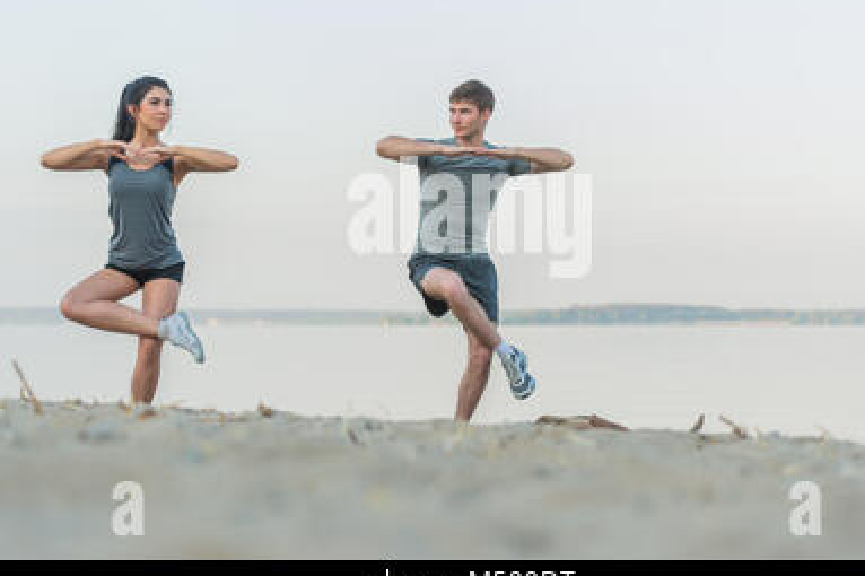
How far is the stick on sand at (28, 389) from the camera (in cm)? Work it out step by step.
Edges: (11, 360), (40, 414)
True span ≈ 28.3 cm
Apparent span = √((40 − 11)² + (414 − 360)²) = 61 px
Focal length ≈ 1130 px
Distance from the camera = focal length × true span ÷ apparent span = 1130 × 28.3 ÷ 61 = 524.2 cm
